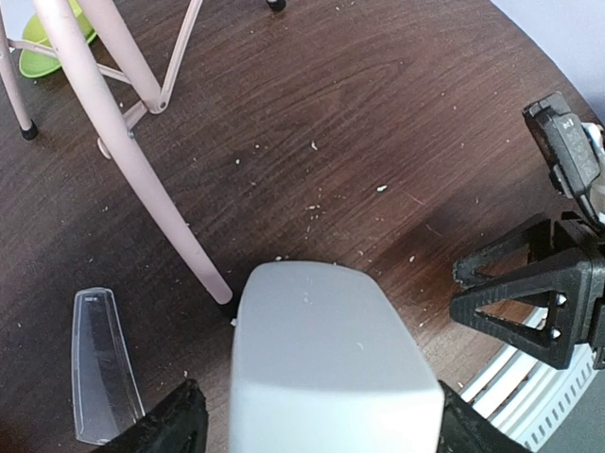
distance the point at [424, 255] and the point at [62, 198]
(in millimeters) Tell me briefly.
Around 346 mm.
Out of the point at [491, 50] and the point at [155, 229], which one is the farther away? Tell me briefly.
The point at [491, 50].
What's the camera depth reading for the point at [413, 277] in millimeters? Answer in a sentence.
The depth is 250 mm.
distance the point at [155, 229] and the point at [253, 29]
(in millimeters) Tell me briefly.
Close to 238 mm.
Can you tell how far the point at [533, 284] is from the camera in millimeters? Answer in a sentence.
It's 132 mm away.
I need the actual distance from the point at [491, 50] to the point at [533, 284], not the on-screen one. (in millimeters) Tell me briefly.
approx 338 mm
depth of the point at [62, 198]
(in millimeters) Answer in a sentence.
It's roughly 249 mm from the lens.
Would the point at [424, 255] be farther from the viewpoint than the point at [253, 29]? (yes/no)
no
